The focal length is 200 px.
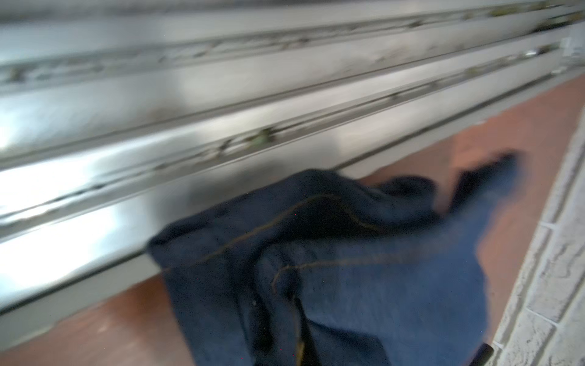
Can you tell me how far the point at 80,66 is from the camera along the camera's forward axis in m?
0.09

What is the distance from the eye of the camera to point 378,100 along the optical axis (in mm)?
128

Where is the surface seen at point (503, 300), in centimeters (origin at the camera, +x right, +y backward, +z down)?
(43.7, -41.2, 20.7)

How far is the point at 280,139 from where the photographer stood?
105mm

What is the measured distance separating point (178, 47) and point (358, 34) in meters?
0.11

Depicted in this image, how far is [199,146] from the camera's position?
0.288 ft

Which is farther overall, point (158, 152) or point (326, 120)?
point (326, 120)

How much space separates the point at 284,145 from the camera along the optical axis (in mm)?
103

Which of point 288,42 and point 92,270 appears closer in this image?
point 92,270

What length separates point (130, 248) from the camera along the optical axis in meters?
0.08

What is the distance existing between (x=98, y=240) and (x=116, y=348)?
3.6 cm

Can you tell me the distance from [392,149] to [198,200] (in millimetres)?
120

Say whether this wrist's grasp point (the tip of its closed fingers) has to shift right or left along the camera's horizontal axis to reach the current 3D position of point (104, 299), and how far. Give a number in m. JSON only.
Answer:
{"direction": "left", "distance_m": 0.058}

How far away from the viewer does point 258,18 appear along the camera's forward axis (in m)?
0.11

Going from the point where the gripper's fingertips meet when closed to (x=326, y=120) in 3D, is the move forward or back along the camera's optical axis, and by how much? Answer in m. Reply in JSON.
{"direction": "forward", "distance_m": 0.020}

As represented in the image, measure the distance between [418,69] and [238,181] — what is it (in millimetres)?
141

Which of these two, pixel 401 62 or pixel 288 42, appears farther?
pixel 401 62

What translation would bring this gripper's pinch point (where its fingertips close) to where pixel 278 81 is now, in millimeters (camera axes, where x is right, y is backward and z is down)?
(-4, -25, -110)

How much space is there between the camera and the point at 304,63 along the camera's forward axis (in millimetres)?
125

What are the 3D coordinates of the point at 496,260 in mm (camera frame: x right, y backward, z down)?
(300, -292, 93)

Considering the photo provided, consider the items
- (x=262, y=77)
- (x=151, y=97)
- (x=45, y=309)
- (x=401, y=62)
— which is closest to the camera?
(x=45, y=309)

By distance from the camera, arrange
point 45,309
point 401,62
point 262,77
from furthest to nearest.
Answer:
1. point 401,62
2. point 262,77
3. point 45,309

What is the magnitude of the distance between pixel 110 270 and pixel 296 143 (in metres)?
0.09

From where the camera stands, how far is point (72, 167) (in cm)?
7.0

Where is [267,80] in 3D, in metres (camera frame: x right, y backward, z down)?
(-0.011, -0.116, -0.058)

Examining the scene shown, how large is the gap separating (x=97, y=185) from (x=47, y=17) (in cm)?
6.0

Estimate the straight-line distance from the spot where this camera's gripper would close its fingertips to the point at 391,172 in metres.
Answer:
0.09
